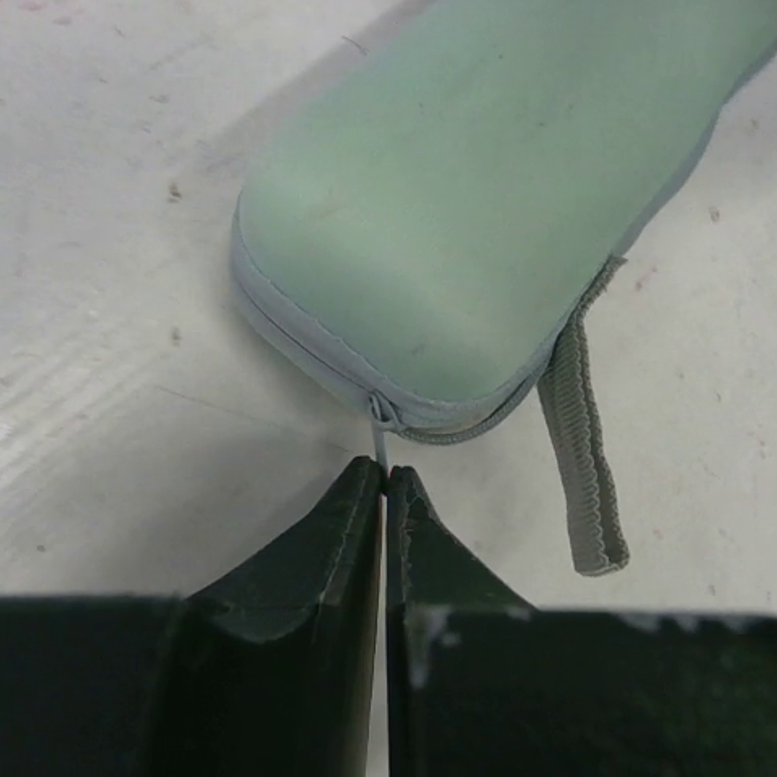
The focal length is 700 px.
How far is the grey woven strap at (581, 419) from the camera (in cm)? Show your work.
Actual size ≈ 6.4 cm
Opposite edges: (578, 306), (586, 574)
Size in the image = √((586 − 578)² + (574 − 306)²) = 268 px
Depth = focal length × actual size / size in the image = 700 × 6.4 / 268 = 16.7 cm
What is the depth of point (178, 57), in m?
0.166
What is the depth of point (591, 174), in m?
0.172
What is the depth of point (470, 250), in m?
0.157
